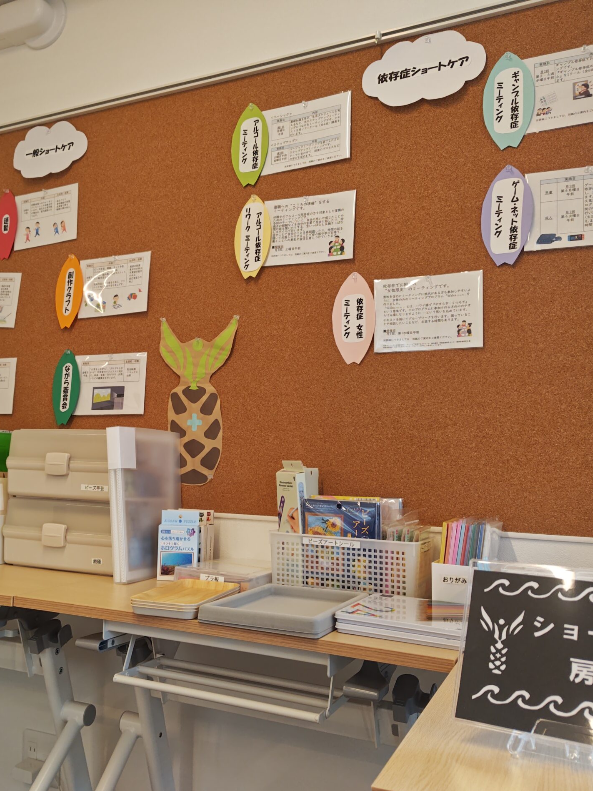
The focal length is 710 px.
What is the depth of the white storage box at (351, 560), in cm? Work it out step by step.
Edges: (270, 561), (430, 567)
Physical span ≈ 30.3 cm
Span in pixels = √((430 − 270)² + (567 − 561)²) = 160 px
Depth = focal length × physical span / span in pixels = 710 × 30.3 / 160 = 134.5 cm
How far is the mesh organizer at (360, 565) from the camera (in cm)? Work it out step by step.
Edges: (270, 561), (430, 568)
Physical span ≈ 30.2 cm
Span in pixels = √((430 − 270)² + (568 − 561)²) = 160 px
Depth = focal length × physical span / span in pixels = 710 × 30.2 / 160 = 134.0 cm
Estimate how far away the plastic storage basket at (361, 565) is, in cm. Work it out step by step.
Edges: (271, 561), (431, 568)
Physical span ≈ 30.4 cm
Span in pixels = √((431 − 271)² + (568 − 561)²) = 160 px
Depth = focal length × physical span / span in pixels = 710 × 30.4 / 160 = 134.9 cm
